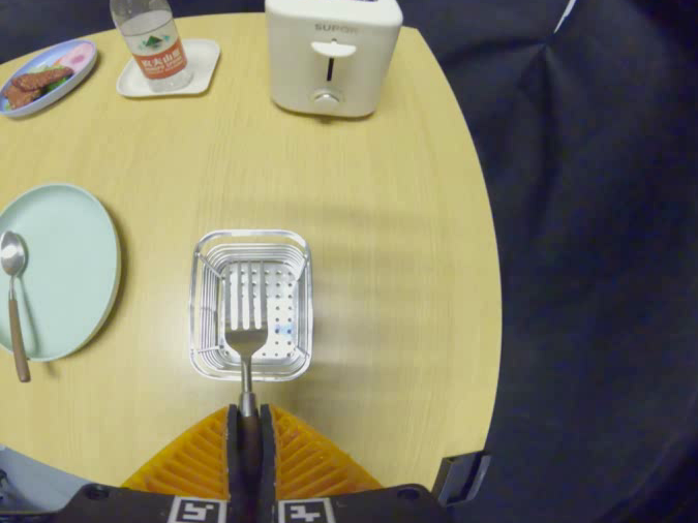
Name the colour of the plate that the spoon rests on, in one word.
Green
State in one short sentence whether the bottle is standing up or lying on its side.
The bottle is standing upright.
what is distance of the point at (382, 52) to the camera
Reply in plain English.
Around 249 millimeters.
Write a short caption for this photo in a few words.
Gripper holding a fork above a wire basket
